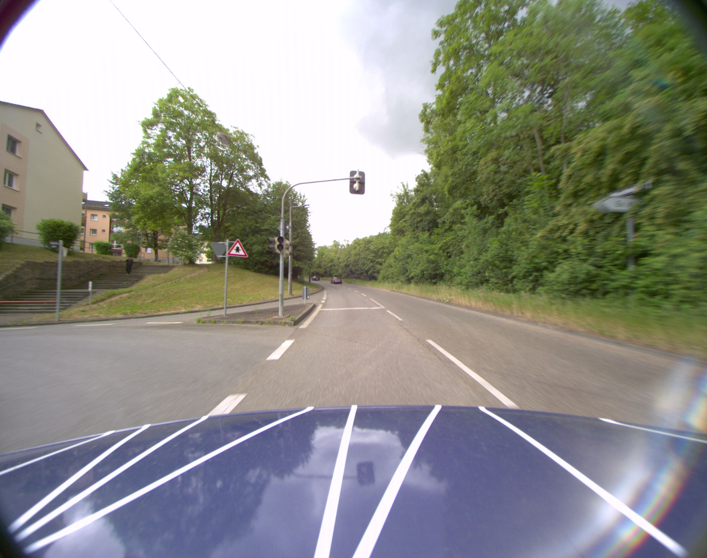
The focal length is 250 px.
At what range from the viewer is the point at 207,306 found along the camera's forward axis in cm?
1658

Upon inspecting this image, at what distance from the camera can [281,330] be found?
8409 mm

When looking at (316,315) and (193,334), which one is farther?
(316,315)

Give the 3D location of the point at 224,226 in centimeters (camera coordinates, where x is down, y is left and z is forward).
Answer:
(-803, 1873, 3573)

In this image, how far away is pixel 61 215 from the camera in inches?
952

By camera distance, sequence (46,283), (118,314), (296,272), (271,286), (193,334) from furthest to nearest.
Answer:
(296,272) → (271,286) → (46,283) → (118,314) → (193,334)

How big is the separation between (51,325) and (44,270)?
309 inches

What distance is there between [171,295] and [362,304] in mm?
13639

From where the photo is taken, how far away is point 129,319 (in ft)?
41.9

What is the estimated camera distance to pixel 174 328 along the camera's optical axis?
9490mm

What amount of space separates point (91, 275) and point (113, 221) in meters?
39.1

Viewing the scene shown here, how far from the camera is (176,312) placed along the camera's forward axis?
14.9m

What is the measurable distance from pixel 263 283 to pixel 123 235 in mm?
30956

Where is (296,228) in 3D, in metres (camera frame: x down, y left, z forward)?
(-7.55, 8.35, 35.33)

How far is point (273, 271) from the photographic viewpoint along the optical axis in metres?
33.0

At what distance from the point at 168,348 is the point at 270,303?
12935mm

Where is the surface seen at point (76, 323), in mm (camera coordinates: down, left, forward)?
(1926, 13022, 11612)

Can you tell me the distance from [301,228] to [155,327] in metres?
24.8

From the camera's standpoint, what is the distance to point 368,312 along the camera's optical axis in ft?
41.0

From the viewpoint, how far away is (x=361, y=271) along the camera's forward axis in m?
48.5

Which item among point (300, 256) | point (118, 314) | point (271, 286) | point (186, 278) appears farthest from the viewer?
point (300, 256)

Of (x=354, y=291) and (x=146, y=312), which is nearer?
(x=146, y=312)

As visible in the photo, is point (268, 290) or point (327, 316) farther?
point (268, 290)
